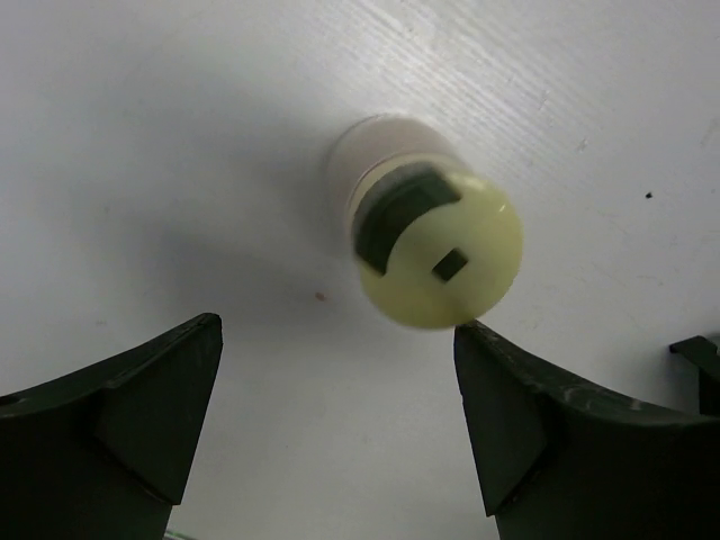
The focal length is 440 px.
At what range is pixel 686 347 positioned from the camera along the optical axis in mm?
261

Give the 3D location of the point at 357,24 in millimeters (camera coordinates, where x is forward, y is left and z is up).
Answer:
(192, -2, 110)

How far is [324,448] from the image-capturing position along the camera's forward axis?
0.28m

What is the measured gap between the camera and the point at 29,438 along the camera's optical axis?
2.50 inches

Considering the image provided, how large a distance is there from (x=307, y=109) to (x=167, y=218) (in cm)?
8.9

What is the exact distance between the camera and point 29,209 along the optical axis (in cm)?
21.5

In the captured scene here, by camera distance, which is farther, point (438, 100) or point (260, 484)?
point (260, 484)

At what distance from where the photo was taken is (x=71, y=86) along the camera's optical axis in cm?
19.5

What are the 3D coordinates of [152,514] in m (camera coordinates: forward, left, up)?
(0.101, 0.046, -0.056)

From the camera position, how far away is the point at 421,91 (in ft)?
0.67

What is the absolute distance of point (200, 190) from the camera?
21.6 centimetres

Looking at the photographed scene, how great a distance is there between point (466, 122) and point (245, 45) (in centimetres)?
10.7

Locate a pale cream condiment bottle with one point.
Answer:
[428,236]

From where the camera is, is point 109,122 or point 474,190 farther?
point 109,122

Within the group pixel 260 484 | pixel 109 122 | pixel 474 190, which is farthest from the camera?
pixel 260 484

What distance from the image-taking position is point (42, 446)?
2.60 inches

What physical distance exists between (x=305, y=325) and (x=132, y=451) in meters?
0.16

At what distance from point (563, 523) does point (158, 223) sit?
210 mm
